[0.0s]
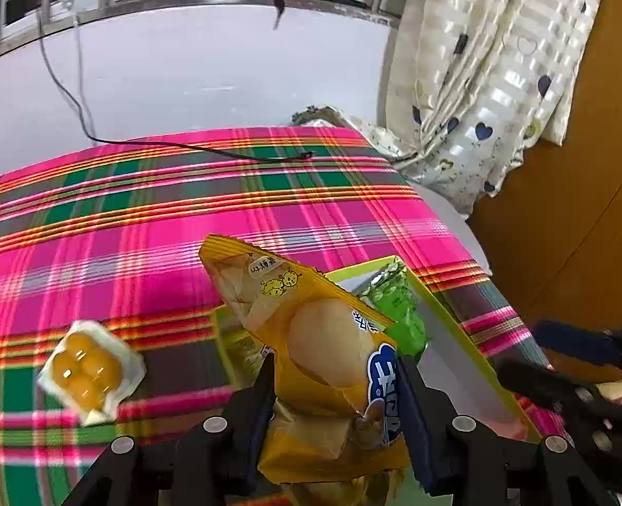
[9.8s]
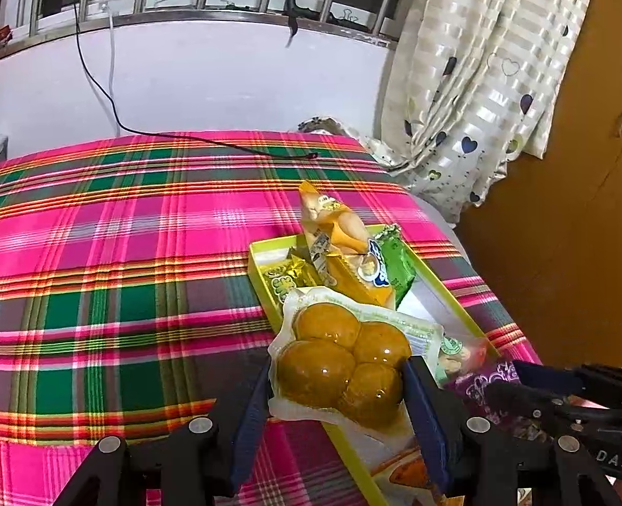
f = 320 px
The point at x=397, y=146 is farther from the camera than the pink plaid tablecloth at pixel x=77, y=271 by 54 cm.
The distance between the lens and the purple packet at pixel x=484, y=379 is 17 cm.
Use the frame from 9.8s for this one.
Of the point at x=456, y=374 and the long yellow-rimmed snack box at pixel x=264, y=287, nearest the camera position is the point at x=456, y=374.
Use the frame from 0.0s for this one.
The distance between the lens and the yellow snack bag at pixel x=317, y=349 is 9 cm.
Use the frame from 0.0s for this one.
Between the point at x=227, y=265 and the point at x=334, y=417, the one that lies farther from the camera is the point at x=227, y=265.
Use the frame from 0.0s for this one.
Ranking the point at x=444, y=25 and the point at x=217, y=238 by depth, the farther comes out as the point at x=444, y=25.
